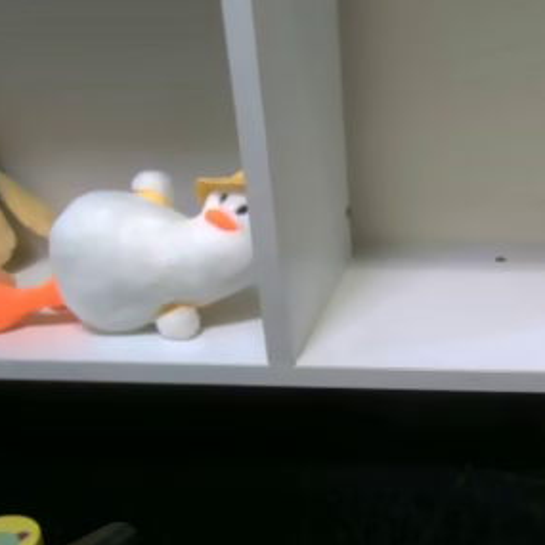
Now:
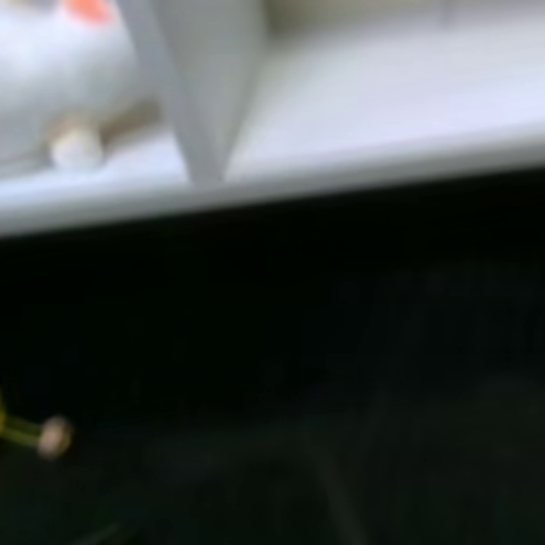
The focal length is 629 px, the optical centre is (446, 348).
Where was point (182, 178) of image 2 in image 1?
[263, 361]
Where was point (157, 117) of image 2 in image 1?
[253, 310]
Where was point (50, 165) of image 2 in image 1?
[153, 331]
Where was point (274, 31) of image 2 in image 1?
[356, 248]
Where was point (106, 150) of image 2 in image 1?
[202, 325]
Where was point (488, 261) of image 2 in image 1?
[511, 470]
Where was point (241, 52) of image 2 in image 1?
[329, 264]
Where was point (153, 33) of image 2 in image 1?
[271, 249]
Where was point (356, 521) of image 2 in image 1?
out of view
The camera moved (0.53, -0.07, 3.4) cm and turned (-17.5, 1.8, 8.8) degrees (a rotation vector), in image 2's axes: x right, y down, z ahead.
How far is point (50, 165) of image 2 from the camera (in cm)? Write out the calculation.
Same point in image 1: (153, 331)
Lens distortion: small
With the camera's turn undone = (153, 331) rotated by (17.5, -1.8, -8.8) degrees = (100, 181)
Shift in x = 100 - 50 = 50 px
Pixels from centre = 100 - 446 = -346 px
Depth = (focal length × move right - pixels from centre × move ahead) / shift = (629 × 0.53 - (-346) × 3.4) / 50 = (333.37 - (-1176.4)) / 50 = 1509.77 / 50 = 30.2 cm
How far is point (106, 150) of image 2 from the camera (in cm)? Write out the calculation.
Same point in image 1: (202, 325)
Lens distortion: small
With the camera's turn undone = (202, 325) rotated by (17.5, -1.8, -8.8) degrees = (150, 166)
Shift in x = 150 - 106 = 44 px
Pixels from centre = 150 - 446 = -296 px
Depth = (focal length × move right - pixels from centre × move ahead) / shift = (629 × 0.53 - (-296) × 3.4) / 44 = (333.37 - (-1006.4)) / 44 = 1339.77 / 44 = 30.4 cm
